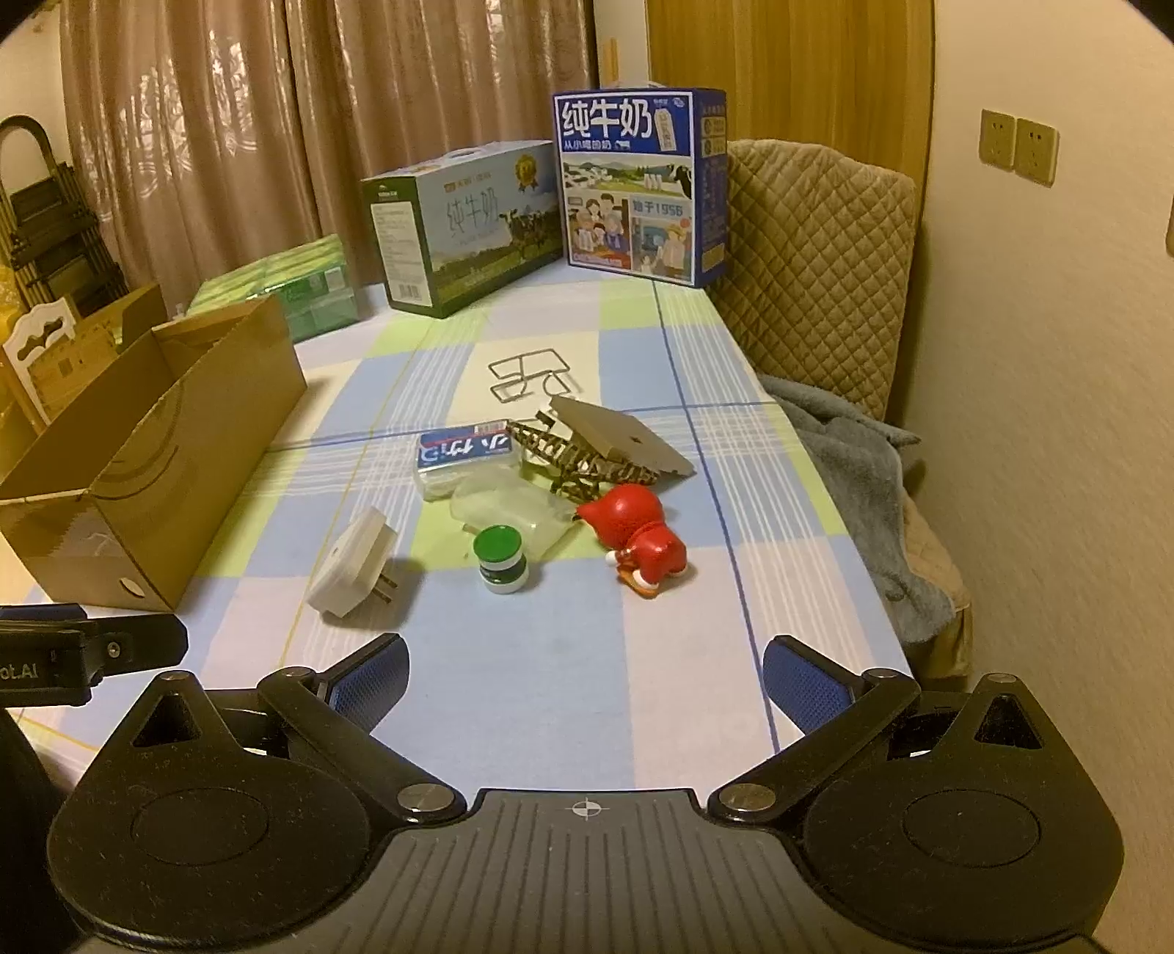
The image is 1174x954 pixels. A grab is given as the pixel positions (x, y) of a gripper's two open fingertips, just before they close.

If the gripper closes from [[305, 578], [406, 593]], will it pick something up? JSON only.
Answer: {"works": true}

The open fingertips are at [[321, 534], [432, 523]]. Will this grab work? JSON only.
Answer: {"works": false, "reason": "slips"}

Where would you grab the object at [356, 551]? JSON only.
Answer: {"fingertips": [[304, 573], [419, 572]]}

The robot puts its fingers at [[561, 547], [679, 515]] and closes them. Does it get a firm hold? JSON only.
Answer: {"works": true}

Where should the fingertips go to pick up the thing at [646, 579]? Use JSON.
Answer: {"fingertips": [[586, 567], [678, 528]]}

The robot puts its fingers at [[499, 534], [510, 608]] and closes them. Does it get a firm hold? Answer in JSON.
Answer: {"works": true}

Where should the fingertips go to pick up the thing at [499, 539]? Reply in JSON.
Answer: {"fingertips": [[469, 600], [539, 542]]}

